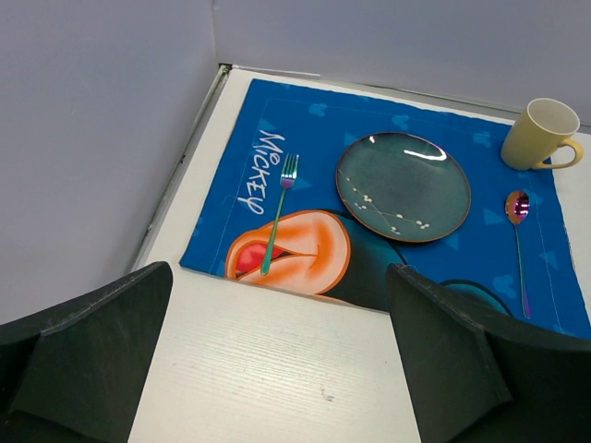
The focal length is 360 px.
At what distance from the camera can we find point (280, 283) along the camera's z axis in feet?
1.640

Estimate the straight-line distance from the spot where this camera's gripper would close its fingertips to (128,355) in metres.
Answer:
0.064

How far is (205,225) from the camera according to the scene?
0.541m

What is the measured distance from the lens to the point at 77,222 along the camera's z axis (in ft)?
1.313

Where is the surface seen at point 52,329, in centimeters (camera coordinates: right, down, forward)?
(-5.2, 2.2, 7.7)

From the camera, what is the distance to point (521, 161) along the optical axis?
60.3 cm

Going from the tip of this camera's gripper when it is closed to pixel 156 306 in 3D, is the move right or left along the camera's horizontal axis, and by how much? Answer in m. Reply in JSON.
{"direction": "left", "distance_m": 0.044}

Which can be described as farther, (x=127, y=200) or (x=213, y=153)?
(x=213, y=153)

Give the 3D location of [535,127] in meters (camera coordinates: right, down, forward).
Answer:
(0.375, -0.153, 0.549)

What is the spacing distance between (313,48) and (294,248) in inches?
15.89

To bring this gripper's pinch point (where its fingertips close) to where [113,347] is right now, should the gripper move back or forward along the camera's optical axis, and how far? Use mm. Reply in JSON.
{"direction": "back", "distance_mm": 49}

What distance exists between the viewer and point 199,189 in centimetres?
57.6

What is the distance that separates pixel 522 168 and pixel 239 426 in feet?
1.972

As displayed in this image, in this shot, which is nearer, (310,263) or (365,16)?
(310,263)

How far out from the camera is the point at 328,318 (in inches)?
19.01

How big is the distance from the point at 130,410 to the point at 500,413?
4.05 inches

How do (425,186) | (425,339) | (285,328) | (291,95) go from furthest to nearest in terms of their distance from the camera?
(291,95) > (425,186) > (285,328) > (425,339)

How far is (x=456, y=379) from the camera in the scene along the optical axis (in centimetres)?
8.5

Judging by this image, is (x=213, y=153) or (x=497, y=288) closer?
(x=497, y=288)

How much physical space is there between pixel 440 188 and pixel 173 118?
44.8 cm

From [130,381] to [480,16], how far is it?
27.57 inches

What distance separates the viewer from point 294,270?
0.511 metres

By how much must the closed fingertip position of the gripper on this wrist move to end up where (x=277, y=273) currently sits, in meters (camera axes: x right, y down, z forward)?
(-0.014, 0.048, 0.359)

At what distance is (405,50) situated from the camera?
64.8cm

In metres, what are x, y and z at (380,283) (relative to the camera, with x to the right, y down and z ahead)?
(0.125, 0.079, 0.506)

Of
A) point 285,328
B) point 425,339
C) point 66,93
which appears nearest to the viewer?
point 425,339

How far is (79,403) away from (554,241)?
2.147 feet
